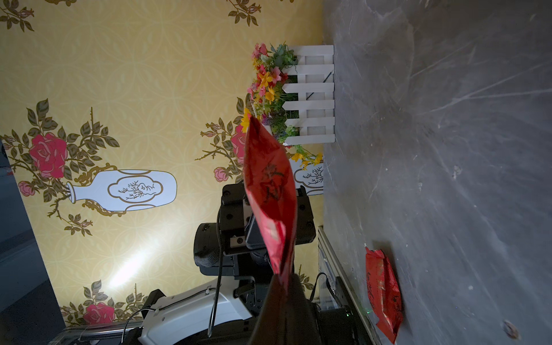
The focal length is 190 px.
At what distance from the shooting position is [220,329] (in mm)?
360

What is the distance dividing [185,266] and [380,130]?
28.40 inches

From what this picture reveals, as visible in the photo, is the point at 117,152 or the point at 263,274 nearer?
the point at 263,274

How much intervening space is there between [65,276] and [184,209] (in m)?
0.459

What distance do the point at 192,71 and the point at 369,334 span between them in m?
0.709

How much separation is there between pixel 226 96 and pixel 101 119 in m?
0.371

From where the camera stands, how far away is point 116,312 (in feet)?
2.277

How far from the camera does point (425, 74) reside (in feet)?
0.620

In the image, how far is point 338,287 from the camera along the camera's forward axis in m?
0.444

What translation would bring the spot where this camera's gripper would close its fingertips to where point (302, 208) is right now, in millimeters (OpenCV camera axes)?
(24, -11, 141)

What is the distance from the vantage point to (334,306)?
1.628 feet

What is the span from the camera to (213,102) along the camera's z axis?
1.918 feet

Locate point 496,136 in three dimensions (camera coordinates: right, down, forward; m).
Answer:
(0.146, -0.024, 0.132)

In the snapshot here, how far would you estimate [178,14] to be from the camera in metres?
0.538

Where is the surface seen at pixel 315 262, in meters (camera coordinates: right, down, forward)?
(0.121, 0.300, 0.698)

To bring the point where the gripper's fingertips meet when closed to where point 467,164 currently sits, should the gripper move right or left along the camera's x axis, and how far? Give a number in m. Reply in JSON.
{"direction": "right", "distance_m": 0.145}

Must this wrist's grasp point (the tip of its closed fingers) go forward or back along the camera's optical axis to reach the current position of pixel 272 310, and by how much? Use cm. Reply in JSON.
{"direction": "back", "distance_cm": 2.5}

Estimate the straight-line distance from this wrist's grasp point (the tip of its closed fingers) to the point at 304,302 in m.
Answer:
0.026

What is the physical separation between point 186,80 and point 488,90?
639 mm

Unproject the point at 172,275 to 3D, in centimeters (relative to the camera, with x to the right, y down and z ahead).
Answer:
(-38.4, 33.6, 68.3)

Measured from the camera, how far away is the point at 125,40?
53.8cm

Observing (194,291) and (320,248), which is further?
(320,248)

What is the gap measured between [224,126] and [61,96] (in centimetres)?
45.7

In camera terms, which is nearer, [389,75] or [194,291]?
[389,75]

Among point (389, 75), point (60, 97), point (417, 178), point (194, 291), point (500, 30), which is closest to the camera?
point (500, 30)

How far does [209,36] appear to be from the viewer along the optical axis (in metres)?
0.553

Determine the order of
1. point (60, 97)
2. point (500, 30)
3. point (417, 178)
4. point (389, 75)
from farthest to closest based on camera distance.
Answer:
point (60, 97) > point (389, 75) > point (417, 178) > point (500, 30)
